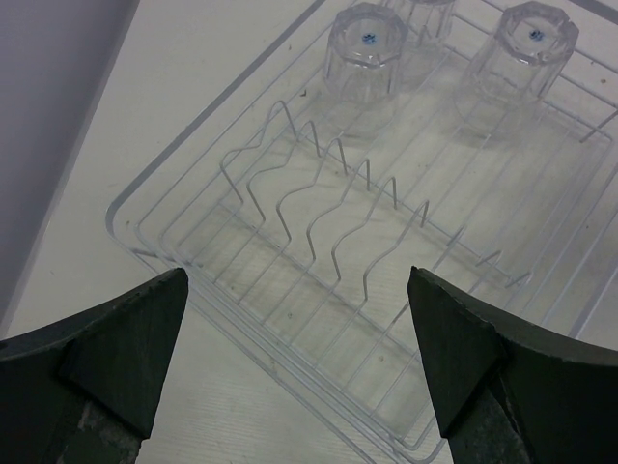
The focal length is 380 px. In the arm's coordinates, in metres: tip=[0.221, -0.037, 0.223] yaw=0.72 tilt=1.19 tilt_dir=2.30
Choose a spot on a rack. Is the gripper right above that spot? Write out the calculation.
Rack: at (296, 229)
Spot straight below the gripper: (311, 339)
Gap right in the image: about -0.013 m
Gap up in the image: about 0.108 m
Image right, in the arm's axes = (cos(yaw), sin(yaw)) = (cos(0.72), sin(0.72)) = (0.752, 0.659)
Image up, in the arm's axes = (-sin(yaw), cos(yaw)) = (-0.659, 0.752)
Move = gap right * image right + gap up * image up = -0.013 * (0.752, 0.659) + 0.108 * (-0.659, 0.752) = (-0.081, 0.073) m
Goal = tip + move = (0.221, -0.037) + (-0.081, 0.073) = (0.140, 0.036) m
Length of the move = sqrt((-0.081)^2 + 0.073^2) = 0.109 m
Lined up (within 0.02 m)? 0.109 >= 0.02, so no
